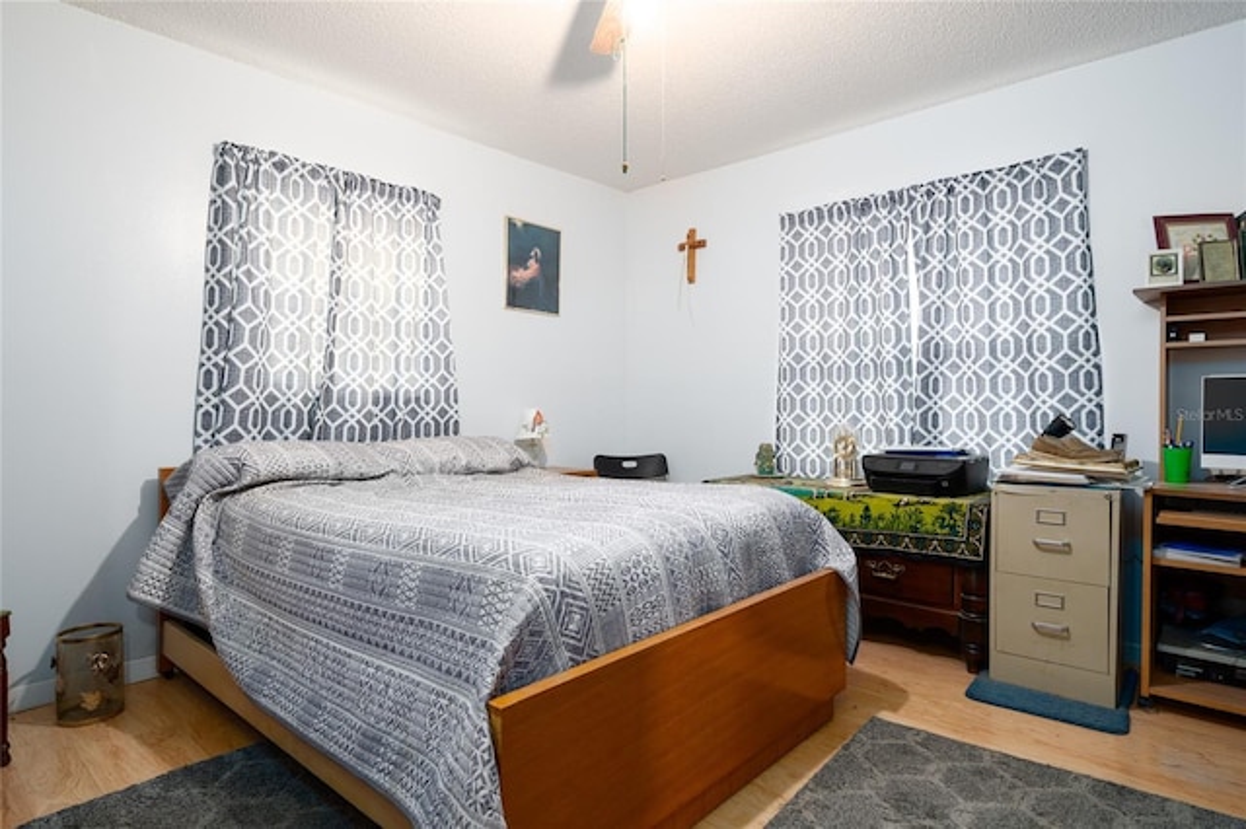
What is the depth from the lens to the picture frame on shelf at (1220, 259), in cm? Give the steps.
Edges: (1219, 240), (1219, 282)
Real size across the view ≈ 15.3 cm
Size in the image = 282 − 240 = 42 px
Focal length ≈ 690 px
Depth = focal length × real size / size in the image = 690 × 15.3 / 42 = 251.4 cm
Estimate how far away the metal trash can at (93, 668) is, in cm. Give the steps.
Edges: (88, 623), (88, 723)
Real size across the view ≈ 33.6 cm
Size in the image = 723 − 623 = 100 px
Depth = focal length × real size / size in the image = 690 × 33.6 / 100 = 231.8 cm
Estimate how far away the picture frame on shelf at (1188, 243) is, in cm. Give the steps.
Edges: (1154, 235), (1236, 235)
Real size across the view ≈ 30.9 cm
Size in the image = 1236 − 1154 = 82 px
Depth = focal length × real size / size in the image = 690 × 30.9 / 82 = 260.0 cm
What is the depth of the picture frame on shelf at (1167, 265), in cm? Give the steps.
Edges: (1165, 249), (1165, 286)
Real size across the view ≈ 13.7 cm
Size in the image = 286 − 249 = 37 px
Depth = focal length × real size / size in the image = 690 × 13.7 / 37 = 255.5 cm
